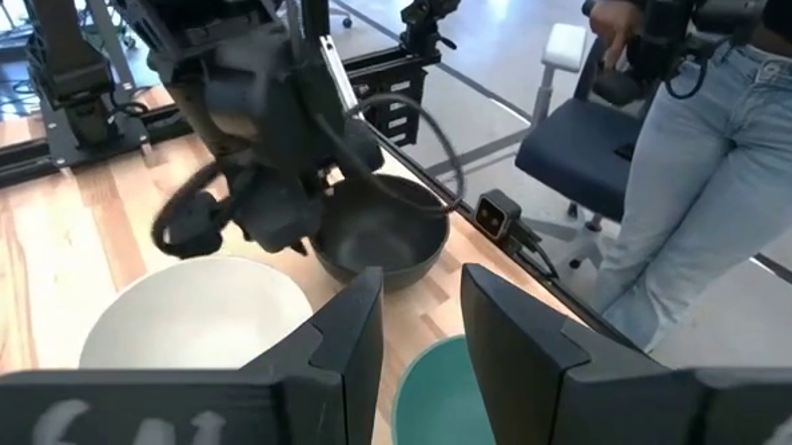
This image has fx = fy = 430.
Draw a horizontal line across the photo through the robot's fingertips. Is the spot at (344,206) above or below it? above
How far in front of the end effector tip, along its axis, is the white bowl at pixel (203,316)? about 202 mm
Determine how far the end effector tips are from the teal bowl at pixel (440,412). about 300 mm
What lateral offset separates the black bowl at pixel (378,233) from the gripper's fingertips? 14 mm left
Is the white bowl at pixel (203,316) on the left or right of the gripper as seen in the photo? left
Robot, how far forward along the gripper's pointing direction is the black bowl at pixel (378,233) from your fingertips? about 377 mm
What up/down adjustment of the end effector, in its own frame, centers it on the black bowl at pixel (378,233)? 147 mm down
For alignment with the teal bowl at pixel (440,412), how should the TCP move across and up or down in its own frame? 39 mm right, 231 mm down
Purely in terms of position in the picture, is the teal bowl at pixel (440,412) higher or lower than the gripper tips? lower
